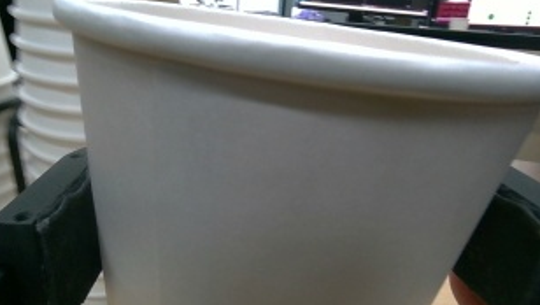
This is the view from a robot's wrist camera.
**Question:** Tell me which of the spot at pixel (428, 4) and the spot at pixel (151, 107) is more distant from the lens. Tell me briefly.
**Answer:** The farther one is the spot at pixel (428, 4).

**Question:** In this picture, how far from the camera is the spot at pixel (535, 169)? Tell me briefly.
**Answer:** 1.63 m from the camera.

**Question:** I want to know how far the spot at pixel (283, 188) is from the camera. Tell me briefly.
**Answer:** Roughly 0.05 m.

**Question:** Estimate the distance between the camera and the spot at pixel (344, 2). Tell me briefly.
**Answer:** Maybe 1.75 m.

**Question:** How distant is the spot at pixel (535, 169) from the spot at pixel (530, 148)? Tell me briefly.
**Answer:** roughly 0.10 m

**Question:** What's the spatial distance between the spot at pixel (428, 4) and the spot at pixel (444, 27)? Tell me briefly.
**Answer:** Looks like 0.13 m.

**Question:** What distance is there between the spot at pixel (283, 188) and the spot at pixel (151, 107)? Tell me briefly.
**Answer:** approx 0.02 m

